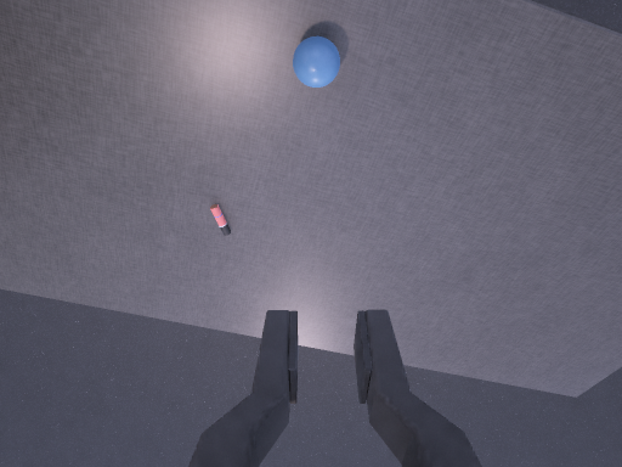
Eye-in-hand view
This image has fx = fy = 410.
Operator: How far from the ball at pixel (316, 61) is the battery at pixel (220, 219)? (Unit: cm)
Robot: 23.5
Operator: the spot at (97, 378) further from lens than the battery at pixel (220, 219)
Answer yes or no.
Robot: Yes
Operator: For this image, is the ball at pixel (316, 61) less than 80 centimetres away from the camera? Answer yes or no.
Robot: Yes
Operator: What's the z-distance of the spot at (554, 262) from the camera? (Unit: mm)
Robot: 555
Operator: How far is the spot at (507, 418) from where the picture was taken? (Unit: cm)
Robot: 235.6
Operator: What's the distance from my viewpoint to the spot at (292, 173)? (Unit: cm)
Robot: 47.3
